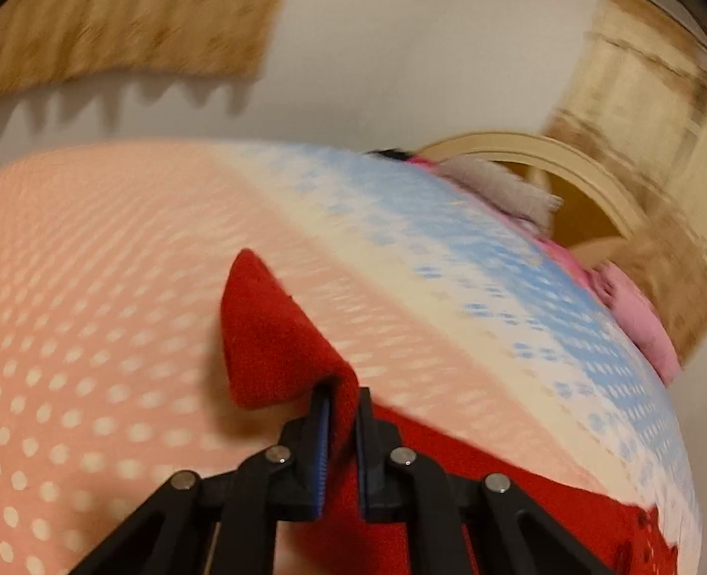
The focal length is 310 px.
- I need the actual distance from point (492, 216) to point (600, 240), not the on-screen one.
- 78.9 centimeters.
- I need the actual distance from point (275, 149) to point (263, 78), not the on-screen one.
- 91.2 centimeters.
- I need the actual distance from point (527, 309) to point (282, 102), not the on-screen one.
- 143.4 centimeters.
